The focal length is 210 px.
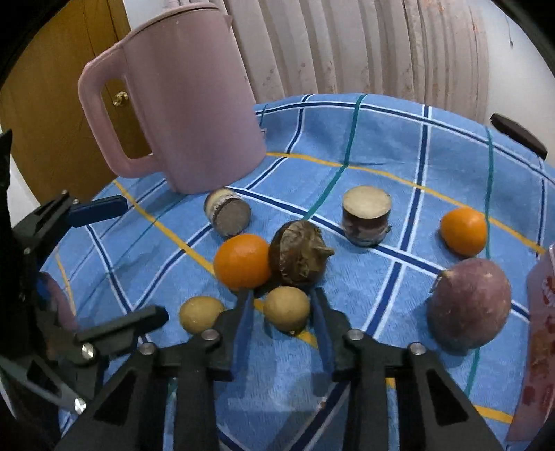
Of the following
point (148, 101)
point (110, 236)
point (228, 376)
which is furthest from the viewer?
point (110, 236)

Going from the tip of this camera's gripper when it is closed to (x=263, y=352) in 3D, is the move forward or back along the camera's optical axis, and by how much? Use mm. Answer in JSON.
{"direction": "back", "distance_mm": 21}

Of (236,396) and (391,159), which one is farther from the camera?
(391,159)

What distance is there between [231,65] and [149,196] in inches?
7.93

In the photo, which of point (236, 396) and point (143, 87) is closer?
point (236, 396)

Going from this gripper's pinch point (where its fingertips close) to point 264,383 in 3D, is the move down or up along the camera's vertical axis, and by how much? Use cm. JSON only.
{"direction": "down", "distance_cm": 4.2}

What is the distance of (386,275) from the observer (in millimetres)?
124

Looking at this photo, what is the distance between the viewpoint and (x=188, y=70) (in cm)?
13.6

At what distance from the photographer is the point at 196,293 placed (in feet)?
0.47

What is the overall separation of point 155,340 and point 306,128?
270mm

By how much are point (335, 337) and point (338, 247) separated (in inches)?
3.08

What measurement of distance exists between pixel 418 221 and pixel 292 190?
11.6 centimetres

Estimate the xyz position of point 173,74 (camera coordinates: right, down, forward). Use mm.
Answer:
(-98, -152, 134)

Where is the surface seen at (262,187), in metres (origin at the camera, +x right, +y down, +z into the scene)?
(-0.017, -0.052, 0.210)

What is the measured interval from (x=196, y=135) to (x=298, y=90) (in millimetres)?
763

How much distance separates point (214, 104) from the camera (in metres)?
0.17

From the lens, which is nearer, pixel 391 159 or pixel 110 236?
pixel 391 159

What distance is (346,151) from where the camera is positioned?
0.666ft

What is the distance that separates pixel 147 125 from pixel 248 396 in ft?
0.83

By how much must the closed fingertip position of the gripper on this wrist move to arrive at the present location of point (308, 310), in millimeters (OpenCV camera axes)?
(14, 1, -21)

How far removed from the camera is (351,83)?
77.7cm

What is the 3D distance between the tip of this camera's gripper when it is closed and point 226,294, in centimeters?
3.9

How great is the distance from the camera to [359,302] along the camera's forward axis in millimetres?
116

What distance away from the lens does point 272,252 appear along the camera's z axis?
120mm

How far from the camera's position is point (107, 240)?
21.1 cm

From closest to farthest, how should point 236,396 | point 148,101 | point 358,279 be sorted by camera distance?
point 236,396 < point 358,279 < point 148,101

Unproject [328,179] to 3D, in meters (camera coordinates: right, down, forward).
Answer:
(0.047, -0.057, 0.195)
